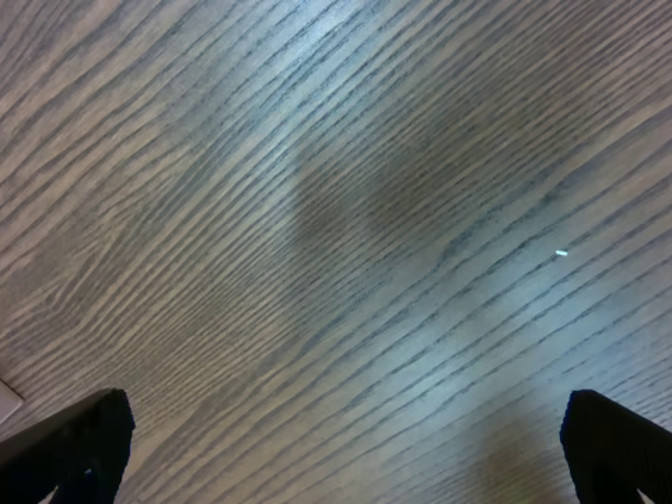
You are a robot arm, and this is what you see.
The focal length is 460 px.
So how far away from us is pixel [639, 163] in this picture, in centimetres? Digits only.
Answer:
17.2
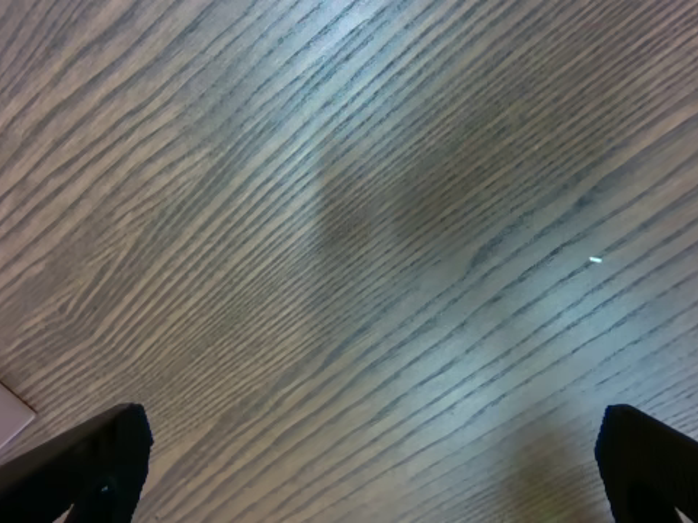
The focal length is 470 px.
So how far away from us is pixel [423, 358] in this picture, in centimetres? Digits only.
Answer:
21.2
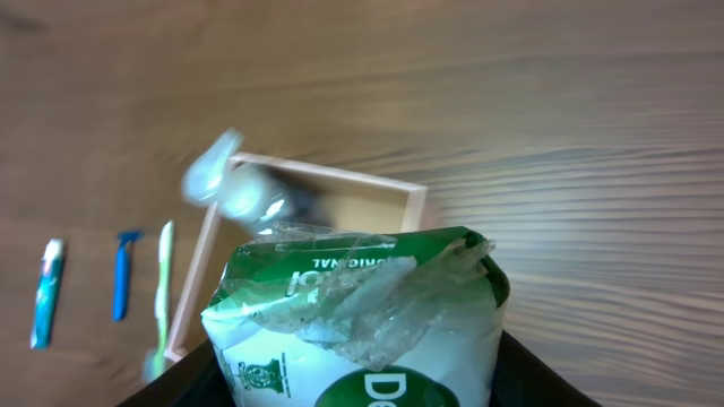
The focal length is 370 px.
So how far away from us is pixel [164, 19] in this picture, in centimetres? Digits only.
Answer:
58.5
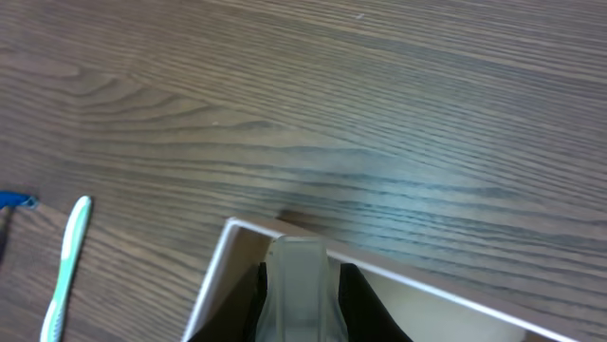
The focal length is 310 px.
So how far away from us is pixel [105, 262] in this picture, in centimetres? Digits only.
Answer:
24.3
